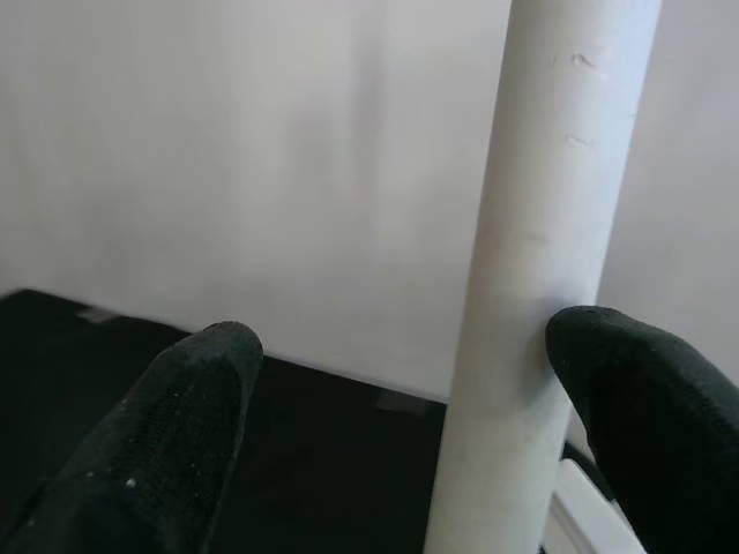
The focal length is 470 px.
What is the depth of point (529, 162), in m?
0.094
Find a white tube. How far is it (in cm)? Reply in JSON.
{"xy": [575, 57], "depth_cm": 8.9}
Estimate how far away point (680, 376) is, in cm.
6.7
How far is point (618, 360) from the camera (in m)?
0.076
